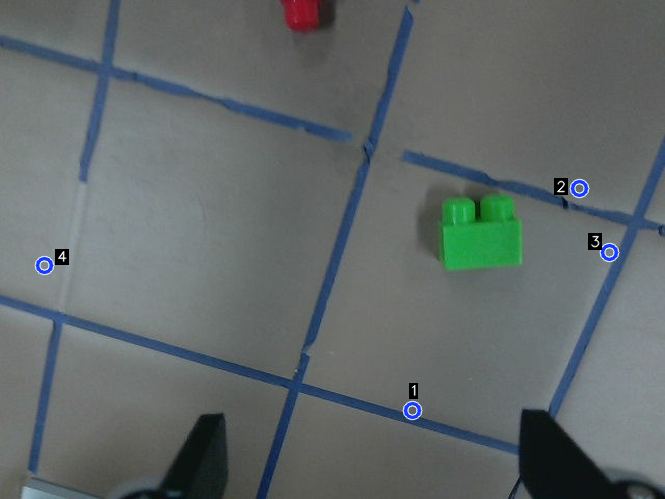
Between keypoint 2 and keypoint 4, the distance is 0.494 metres.
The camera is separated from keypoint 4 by 0.460 metres.
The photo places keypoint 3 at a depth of 0.425 metres.
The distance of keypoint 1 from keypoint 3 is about 0.230 metres.
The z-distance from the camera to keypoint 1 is 0.468 metres.
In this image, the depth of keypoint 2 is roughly 0.415 metres.
